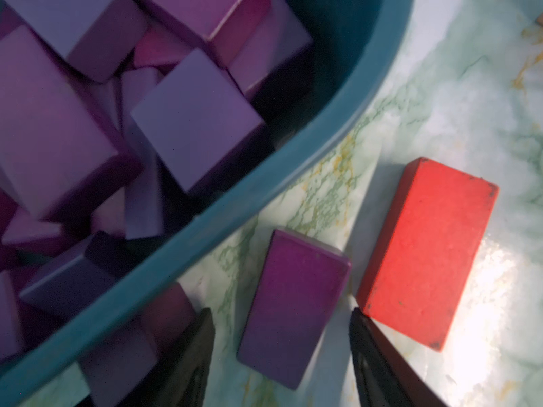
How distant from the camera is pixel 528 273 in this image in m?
0.090

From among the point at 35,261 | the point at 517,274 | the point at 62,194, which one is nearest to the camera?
the point at 62,194

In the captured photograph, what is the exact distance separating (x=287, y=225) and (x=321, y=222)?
0.050 ft

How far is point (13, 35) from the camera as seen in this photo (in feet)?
0.241

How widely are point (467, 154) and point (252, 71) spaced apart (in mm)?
95

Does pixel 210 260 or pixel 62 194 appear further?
pixel 210 260

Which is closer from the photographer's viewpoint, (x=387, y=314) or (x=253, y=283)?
(x=387, y=314)

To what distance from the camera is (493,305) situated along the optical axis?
0.092 m

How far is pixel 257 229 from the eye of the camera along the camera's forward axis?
10.7 centimetres

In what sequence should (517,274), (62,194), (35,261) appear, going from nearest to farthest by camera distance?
(62,194) → (517,274) → (35,261)

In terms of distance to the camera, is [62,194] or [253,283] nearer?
[62,194]

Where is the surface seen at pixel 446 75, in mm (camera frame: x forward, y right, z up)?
(97, 78, 54)

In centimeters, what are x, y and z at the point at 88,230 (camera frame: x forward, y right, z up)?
(10.1, -7.9, -1.1)

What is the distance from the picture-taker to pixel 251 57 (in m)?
0.076

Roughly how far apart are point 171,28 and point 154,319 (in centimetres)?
9.7

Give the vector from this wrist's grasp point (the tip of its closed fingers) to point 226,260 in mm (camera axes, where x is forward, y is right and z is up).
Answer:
(11, -23, 21)

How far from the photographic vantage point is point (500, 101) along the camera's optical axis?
93 mm

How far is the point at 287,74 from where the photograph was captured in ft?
0.268

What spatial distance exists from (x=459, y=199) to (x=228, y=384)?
11.8cm

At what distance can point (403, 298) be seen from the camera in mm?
84

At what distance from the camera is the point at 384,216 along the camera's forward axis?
99 mm

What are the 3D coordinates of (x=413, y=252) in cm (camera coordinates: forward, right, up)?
(8.3, 5.2, -1.7)

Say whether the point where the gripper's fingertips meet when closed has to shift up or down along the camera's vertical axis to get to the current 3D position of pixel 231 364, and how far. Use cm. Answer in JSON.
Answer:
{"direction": "down", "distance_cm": 2.2}

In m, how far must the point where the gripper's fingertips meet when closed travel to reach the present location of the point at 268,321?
0.006

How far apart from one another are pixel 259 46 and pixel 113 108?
5.7 cm

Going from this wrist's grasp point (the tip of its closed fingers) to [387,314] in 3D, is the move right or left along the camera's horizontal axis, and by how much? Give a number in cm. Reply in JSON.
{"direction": "right", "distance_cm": 4.0}

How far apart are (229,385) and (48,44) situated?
0.142m
